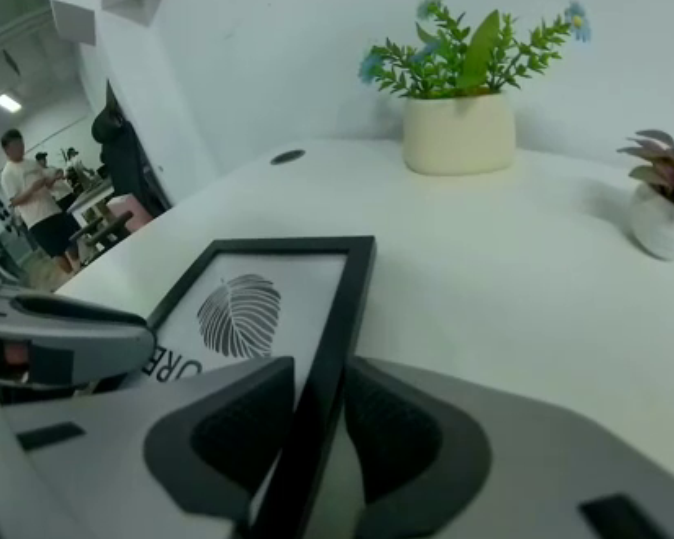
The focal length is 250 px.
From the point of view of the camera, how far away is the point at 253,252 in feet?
0.560

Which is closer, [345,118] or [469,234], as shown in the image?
[469,234]

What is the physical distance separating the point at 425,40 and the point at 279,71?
0.350m

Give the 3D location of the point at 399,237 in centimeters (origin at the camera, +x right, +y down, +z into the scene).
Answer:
(4.8, -2.4, 18.7)

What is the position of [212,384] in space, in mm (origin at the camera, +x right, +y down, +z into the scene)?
(-41, 40, 75)

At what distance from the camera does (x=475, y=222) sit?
178 millimetres

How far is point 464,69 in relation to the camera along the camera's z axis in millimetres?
176

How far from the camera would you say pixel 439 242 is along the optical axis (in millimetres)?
173

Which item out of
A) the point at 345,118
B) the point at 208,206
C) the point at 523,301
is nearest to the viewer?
the point at 523,301

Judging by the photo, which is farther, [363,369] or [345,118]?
[345,118]

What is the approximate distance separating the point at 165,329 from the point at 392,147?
0.352 m

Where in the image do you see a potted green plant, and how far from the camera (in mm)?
(461, 123), 194 mm

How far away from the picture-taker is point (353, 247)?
15.2cm

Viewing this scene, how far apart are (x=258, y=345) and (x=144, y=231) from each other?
0.348 metres

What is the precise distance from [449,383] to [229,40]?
73.4 cm

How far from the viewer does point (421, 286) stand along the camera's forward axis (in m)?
0.150

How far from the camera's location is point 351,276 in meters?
0.143

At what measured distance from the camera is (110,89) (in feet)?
3.850
